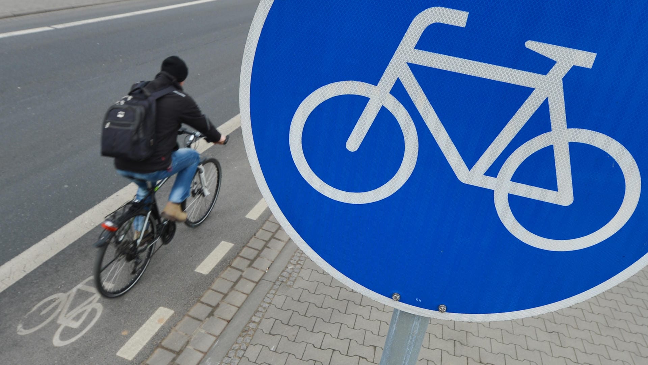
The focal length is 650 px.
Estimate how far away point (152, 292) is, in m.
4.572
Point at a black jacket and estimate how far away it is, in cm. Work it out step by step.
Location: (169, 126)
Opposite edges: (144, 172), (187, 95)
Size in pixels = sqrt((187 - 144)^2 + (172 - 95)^2) = 88 px
Actual size: about 56.5 cm
Depth = focal length * actual size / size in pixels = 650 * 56.5 / 88 = 417.3 cm
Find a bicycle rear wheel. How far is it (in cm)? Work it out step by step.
Location: (124, 258)
Opposite edges: (102, 295), (149, 216)
Size in pixels = sqrt((149 - 102)^2 + (295 - 216)^2) = 92 px
Actual size: about 62.7 cm
Depth = focal length * actual size / size in pixels = 650 * 62.7 / 92 = 443.0 cm
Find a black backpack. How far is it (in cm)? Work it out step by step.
Location: (131, 124)
Opposite edges: (116, 157), (147, 81)
Size in pixels = sqrt((147 - 116)^2 + (157 - 81)^2) = 82 px
Actual size: about 50.0 cm
Depth = focal length * actual size / size in pixels = 650 * 50.0 / 82 = 396.3 cm
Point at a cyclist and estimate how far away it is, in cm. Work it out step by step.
Location: (168, 141)
Opposite edges: (162, 215), (179, 58)
Size in pixels = sqrt((179 - 162)^2 + (215 - 58)^2) = 158 px
Actual size: about 102.7 cm
Depth = focal length * actual size / size in pixels = 650 * 102.7 / 158 = 422.5 cm
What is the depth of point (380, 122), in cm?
193.2
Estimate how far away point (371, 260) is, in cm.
205.4
